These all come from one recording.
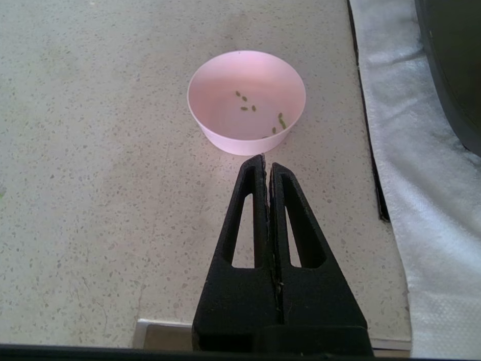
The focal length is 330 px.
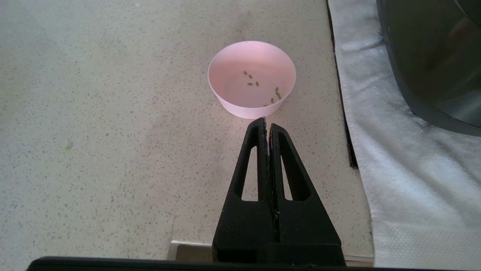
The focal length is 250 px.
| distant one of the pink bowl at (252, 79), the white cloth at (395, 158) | The pink bowl. |
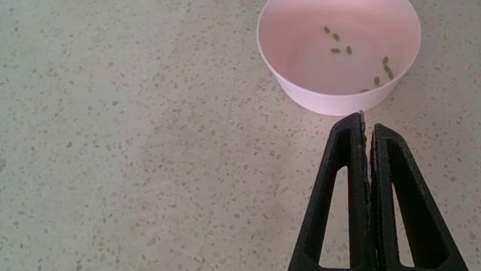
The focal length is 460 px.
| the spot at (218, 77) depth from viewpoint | 36.6 cm. |
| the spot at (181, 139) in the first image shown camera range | 35.1 cm. |
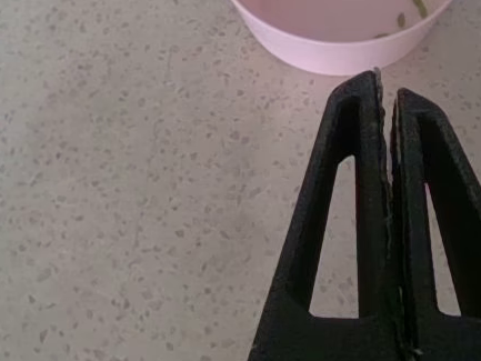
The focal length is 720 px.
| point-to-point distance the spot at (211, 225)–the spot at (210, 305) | 3.4 cm. |
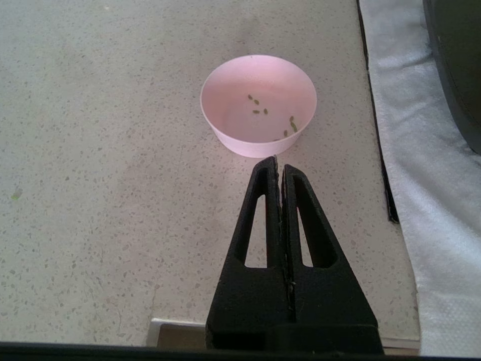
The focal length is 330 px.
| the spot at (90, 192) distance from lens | 32.4 cm. |
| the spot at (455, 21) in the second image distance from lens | 21.5 cm. |
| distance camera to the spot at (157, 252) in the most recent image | 29.4 cm. |
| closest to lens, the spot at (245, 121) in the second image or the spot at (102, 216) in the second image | The spot at (102, 216) in the second image. |
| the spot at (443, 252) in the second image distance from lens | 25.5 cm. |
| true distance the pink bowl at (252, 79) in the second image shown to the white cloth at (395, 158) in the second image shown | 22.1 cm. |
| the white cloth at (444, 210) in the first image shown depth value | 31.0 cm. |
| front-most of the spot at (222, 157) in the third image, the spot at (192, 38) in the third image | The spot at (222, 157) in the third image. |
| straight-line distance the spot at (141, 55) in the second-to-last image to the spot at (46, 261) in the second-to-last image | 10.6 cm. |
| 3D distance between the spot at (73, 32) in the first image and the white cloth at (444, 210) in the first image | 48.6 cm. |
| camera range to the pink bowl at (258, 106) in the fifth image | 37.4 cm. |
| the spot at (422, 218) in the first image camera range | 30.7 cm. |
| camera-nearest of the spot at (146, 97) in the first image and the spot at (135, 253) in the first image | The spot at (135, 253) in the first image. |
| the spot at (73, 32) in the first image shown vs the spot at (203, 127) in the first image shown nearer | The spot at (203, 127) in the first image shown. |
